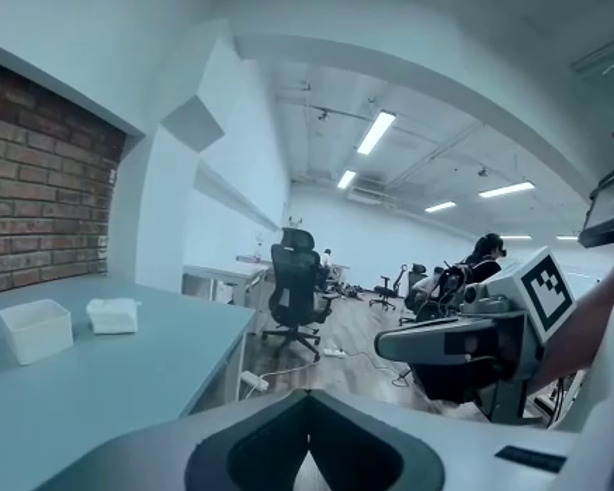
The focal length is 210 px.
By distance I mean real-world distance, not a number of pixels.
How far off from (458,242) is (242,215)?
5163 mm

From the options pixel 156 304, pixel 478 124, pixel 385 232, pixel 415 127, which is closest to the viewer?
pixel 156 304

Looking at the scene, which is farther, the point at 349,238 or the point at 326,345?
the point at 349,238

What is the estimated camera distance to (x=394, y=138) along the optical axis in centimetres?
355.0

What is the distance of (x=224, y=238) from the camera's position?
7.630 feet

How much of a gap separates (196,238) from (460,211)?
608.2 cm

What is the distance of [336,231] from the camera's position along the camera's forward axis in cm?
501.6

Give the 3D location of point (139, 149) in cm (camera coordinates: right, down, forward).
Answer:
(-75.8, -47.4, 82.6)

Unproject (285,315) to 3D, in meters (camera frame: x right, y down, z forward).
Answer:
(-0.183, 0.595, 1.726)

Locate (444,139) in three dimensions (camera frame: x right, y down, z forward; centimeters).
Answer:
(219.7, -180.6, 305.3)

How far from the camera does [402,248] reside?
4.859 m

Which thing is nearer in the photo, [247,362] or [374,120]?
[247,362]

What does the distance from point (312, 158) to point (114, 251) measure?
4727 mm

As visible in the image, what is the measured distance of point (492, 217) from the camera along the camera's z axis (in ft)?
15.248

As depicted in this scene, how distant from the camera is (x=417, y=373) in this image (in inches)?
6.46

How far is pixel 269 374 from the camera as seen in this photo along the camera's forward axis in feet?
4.667

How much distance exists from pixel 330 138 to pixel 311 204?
1.596 metres

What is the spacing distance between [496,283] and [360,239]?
4.915m

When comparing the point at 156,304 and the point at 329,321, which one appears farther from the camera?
the point at 329,321

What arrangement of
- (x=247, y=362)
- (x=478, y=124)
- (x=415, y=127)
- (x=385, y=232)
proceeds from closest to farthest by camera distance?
(x=247, y=362)
(x=478, y=124)
(x=415, y=127)
(x=385, y=232)

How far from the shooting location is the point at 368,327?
2.886m

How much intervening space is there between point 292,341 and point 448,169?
4.279 meters

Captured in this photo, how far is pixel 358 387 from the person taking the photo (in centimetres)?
139.8
